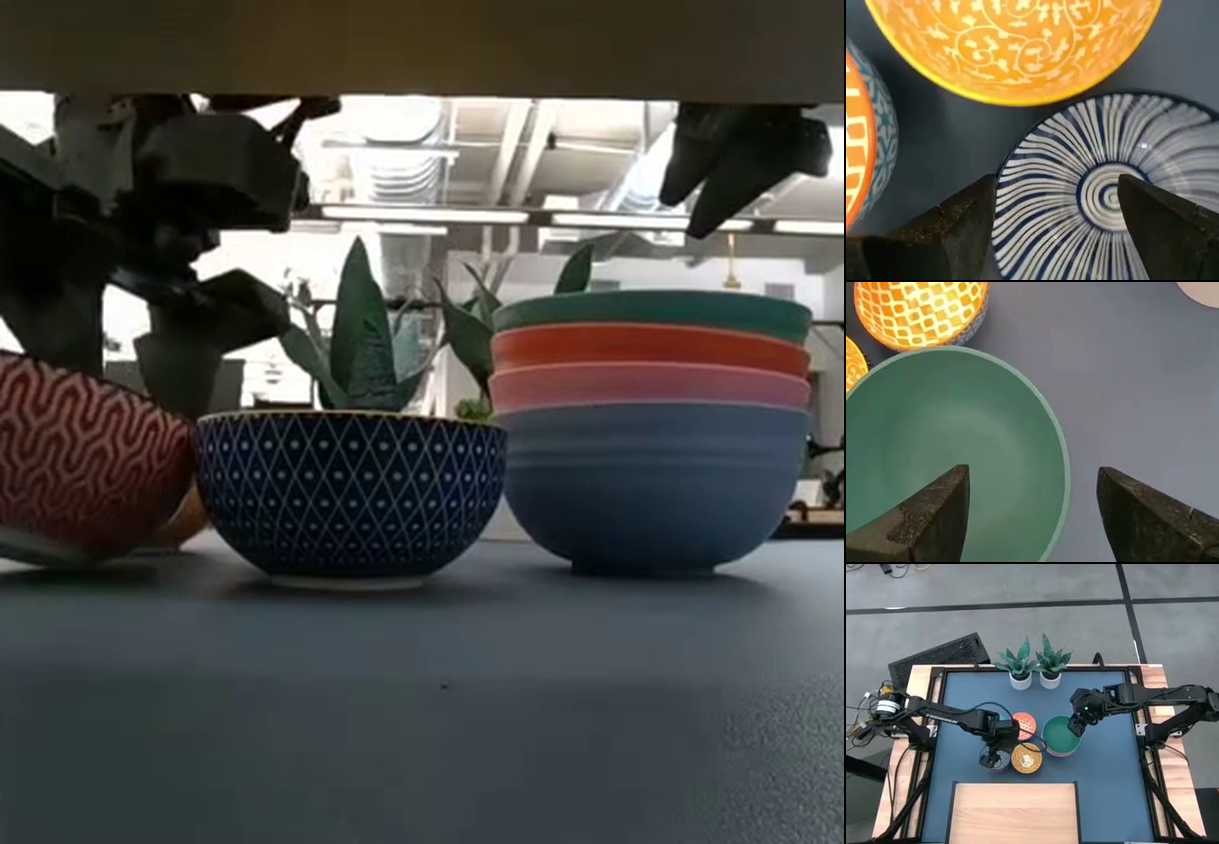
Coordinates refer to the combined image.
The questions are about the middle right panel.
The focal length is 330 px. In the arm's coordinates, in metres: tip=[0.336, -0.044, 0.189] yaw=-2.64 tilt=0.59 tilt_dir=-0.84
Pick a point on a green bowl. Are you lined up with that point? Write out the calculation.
Green bowl: at (939, 451)
Spot straight below the gripper: (1043, 486)
Offset right in the picture ≈ -0.080 m
Offset up in the picture ≈ 0.028 m
Picture right, in the arm's axes = (cos(yaw), sin(yaw)) = (cos(-2.64), sin(-2.64)) = (-0.877, -0.481)
Picture up, in the arm's axes = (-sin(yaw), cos(yaw)) = (0.481, -0.877)
Move = offset right · picture right + offset up · picture up = -0.080 · (-0.877, -0.481) + 0.028 · (0.481, -0.877) = (0.084, 0.014) m
Target = tip + move = (0.336, -0.044) + (0.084, 0.014) = (0.420, -0.030) m
Distance to move = √(0.084² + 0.014²) = 0.085 m
Lined up (within 0.02 m)? 0.085 ≥ 0.02, so no
